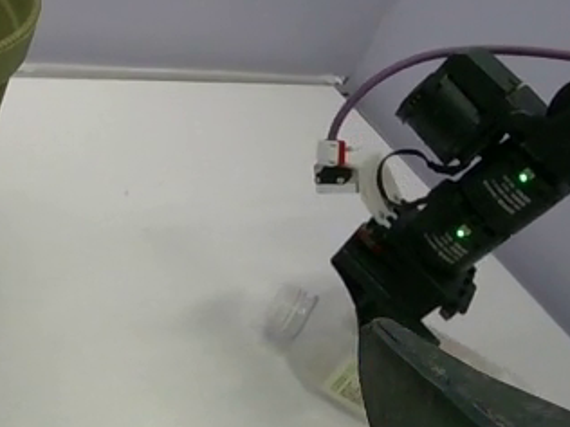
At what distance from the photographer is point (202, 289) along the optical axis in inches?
25.11

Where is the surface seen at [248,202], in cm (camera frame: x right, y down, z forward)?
(-4.1, -1.1, 76.9)

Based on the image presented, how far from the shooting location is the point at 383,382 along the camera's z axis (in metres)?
0.136

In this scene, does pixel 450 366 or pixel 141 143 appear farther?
pixel 141 143

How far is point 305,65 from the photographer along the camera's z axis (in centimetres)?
108.6

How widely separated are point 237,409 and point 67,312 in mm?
156

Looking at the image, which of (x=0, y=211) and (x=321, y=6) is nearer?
(x=0, y=211)

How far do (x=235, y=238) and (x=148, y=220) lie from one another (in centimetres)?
9.3

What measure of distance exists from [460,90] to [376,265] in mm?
132

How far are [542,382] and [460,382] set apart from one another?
719 millimetres

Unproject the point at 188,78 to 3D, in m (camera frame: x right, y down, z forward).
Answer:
(-0.127, -0.176, 0.924)

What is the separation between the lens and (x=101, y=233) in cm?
63.0

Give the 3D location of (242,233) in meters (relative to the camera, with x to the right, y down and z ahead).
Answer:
(-0.045, 0.021, 0.723)

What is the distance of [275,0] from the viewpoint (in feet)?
3.139

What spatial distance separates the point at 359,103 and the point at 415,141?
129 mm

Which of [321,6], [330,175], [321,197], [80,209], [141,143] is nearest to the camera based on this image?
[330,175]

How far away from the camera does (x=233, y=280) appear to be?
66.6 cm

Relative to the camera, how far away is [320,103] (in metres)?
1.023

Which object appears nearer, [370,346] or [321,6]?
[370,346]

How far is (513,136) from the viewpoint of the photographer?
1.576 feet

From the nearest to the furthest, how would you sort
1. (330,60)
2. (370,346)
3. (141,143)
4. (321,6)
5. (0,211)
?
1. (370,346)
2. (0,211)
3. (141,143)
4. (321,6)
5. (330,60)

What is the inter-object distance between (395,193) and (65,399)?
290 mm

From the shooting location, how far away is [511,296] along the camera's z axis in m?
0.864
